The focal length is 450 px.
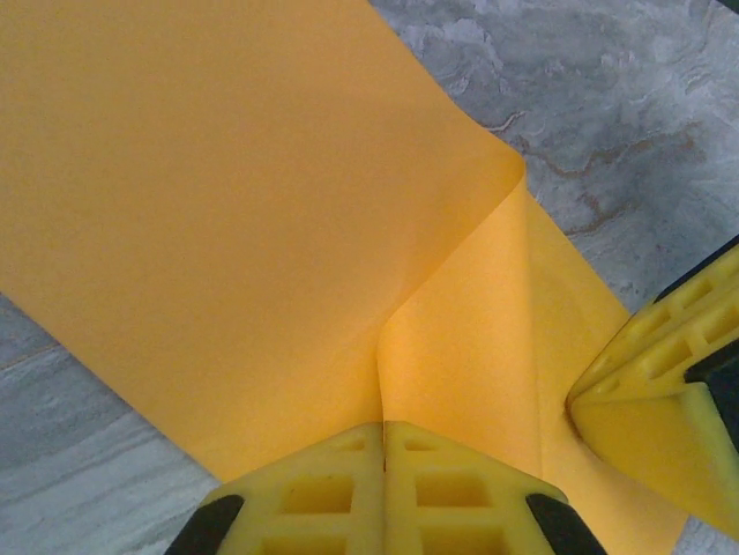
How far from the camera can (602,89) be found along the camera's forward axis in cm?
13.6

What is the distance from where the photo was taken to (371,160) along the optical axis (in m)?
0.104

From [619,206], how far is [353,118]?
0.083 m

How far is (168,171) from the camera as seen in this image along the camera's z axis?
8.8cm

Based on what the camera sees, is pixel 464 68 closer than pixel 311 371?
No

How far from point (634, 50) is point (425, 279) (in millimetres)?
109

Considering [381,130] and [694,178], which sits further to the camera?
[694,178]

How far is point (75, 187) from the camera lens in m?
0.081

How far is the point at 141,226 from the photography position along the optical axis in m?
0.085

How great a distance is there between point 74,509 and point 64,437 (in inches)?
0.47

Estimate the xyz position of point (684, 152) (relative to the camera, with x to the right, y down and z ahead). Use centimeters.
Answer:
(10.1, -4.1, 14.6)

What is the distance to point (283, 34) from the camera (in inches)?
3.94

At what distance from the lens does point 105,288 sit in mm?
81

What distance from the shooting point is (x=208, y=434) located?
0.084 m

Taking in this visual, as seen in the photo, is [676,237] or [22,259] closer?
[22,259]

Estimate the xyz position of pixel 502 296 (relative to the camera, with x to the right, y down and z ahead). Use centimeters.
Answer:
(3.0, 0.4, 10.7)

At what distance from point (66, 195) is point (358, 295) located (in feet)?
0.190
